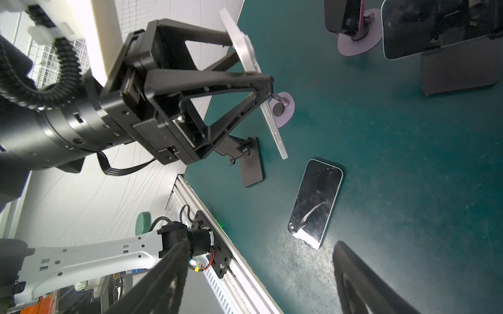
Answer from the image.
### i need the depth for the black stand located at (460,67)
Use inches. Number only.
9.3

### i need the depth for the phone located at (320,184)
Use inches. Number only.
12.9

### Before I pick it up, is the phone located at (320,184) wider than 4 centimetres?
yes

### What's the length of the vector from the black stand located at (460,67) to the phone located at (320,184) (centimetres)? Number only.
24.6

